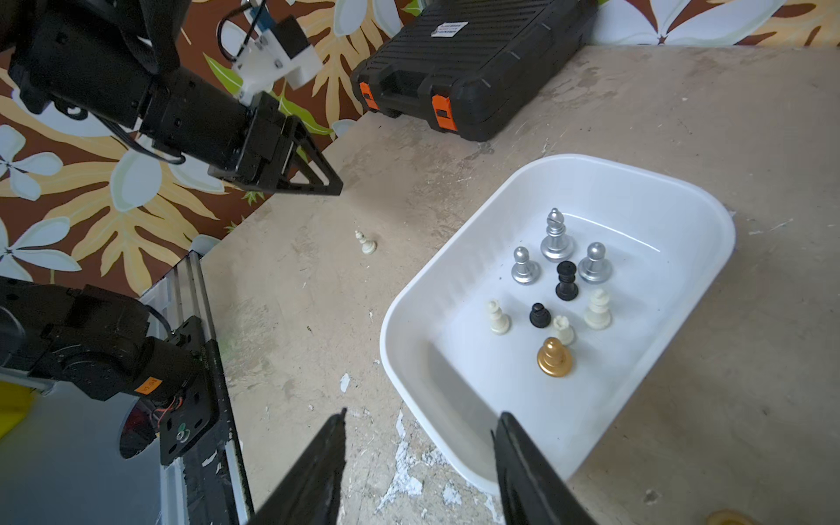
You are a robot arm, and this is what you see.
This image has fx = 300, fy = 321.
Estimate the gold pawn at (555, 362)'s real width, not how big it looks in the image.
About 0.028 m

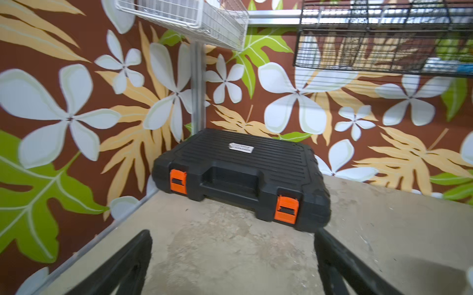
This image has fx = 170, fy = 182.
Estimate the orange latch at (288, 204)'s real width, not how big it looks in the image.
About 0.036 m

